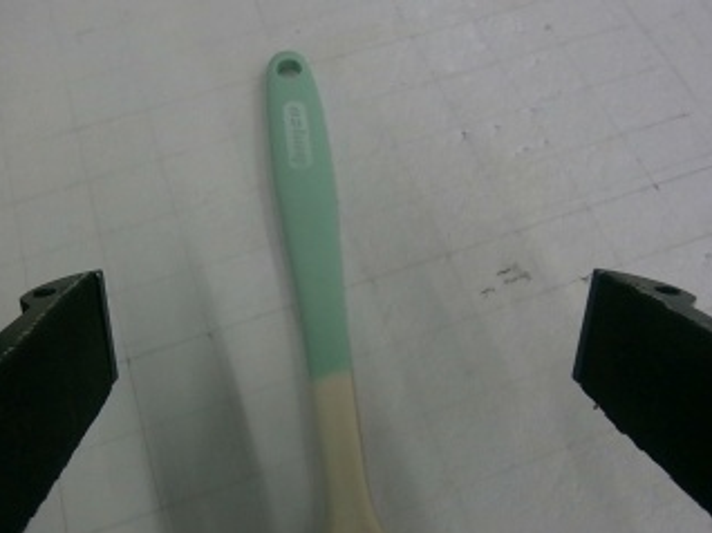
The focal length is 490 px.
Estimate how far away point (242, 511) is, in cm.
12.3
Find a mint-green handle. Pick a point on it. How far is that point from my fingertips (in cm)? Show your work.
Where the fingertips would meet: pixel (329, 296), depth ≈ 11.2 cm
Mint-green handle: pixel (303, 169), depth ≈ 15.2 cm
Forward = object depth − fingertip depth = 15.2 − 11.2 = 4.0 cm
Right of the fingertips ≈ -0.5 cm
Down from the fingertips ≈ -3.7 cm
Total distance = √(forward² + right² + down²) = √(4.0² + (-0.5)² + (-3.7)²) = 5.5 cm
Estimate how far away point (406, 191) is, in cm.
15.1
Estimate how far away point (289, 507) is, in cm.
12.3
